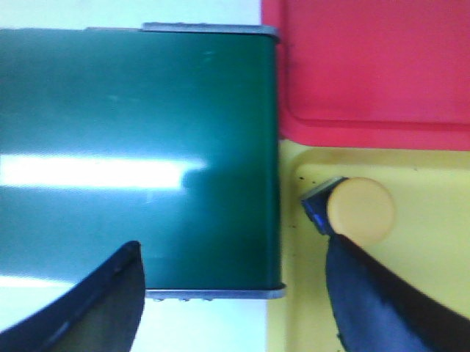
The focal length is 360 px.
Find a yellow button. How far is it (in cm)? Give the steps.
Pixel: (360, 208)
Edge pixels: (331, 193), (391, 226)
Apparent size = √((391 - 331)² + (226 - 193)²) = 68 px
Physical size ≈ 3.8 cm
Distance from the camera = focal length · physical size / apparent size = 360 · 3.8 / 68 = 20.1 cm
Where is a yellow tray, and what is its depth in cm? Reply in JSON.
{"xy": [427, 247], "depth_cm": 28.3}
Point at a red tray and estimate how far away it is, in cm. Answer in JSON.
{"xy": [374, 72], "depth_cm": 28.8}
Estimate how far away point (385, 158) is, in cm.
27.1
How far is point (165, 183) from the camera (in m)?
0.209
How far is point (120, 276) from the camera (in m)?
0.092
